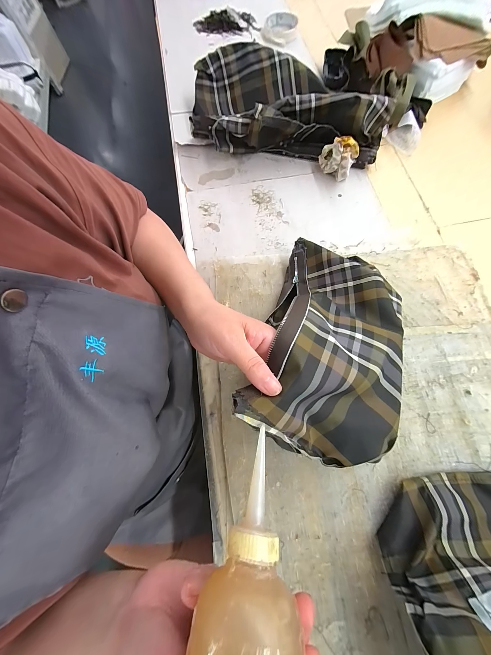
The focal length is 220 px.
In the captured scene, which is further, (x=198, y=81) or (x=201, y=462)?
(x=198, y=81)

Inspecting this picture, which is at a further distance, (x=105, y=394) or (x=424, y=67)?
(x=424, y=67)

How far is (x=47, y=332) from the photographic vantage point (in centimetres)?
15.7

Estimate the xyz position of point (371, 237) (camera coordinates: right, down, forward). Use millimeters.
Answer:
(229, -162, 398)

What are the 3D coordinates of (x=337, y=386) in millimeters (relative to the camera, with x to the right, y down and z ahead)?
(79, 50, 188)

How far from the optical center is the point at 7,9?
121.4 cm

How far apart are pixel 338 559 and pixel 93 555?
0.27 metres

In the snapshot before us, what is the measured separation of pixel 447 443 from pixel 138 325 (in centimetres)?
41.7

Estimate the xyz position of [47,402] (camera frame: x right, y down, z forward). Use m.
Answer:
(-0.144, 0.054, 0.160)

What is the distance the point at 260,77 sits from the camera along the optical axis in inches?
18.56

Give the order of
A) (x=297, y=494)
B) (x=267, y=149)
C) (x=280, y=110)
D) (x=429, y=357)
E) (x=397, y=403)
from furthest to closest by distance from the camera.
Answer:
(x=267, y=149)
(x=280, y=110)
(x=429, y=357)
(x=297, y=494)
(x=397, y=403)

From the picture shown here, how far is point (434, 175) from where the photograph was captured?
17.51 inches

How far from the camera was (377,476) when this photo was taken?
11.31 inches

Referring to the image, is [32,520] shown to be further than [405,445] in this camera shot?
No

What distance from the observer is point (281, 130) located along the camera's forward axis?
0.41 metres

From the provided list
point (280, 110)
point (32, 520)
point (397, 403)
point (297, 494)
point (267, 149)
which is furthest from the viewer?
point (267, 149)

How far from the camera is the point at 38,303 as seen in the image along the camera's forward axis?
15.5cm

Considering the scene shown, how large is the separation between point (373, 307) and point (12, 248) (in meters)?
0.33

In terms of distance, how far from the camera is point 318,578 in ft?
0.84

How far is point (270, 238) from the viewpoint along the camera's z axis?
1.324 feet

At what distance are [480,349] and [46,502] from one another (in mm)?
535

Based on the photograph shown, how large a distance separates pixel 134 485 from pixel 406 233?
0.54 m

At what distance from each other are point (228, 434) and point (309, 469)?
0.12 meters
